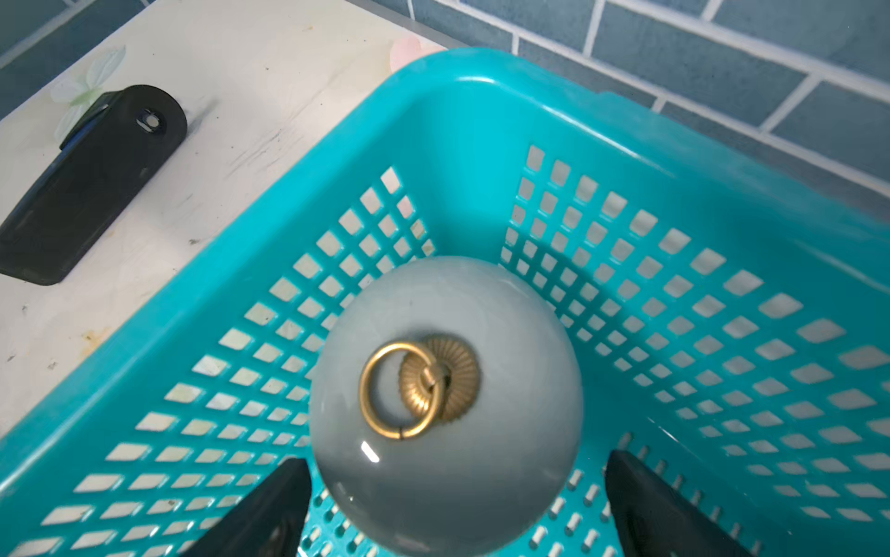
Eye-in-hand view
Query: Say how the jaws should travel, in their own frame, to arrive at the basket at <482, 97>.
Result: 1.1 cm to the right, 9.4 cm up, 6.3 cm forward
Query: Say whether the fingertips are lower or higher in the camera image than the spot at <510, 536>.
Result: higher
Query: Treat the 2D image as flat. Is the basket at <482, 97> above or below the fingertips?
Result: above
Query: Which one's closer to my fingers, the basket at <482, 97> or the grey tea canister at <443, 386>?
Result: the grey tea canister
